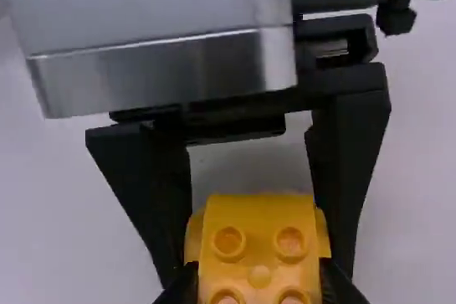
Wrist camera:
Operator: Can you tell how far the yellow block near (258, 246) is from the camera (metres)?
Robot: 0.091
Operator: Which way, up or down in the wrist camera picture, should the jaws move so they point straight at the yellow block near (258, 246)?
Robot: up
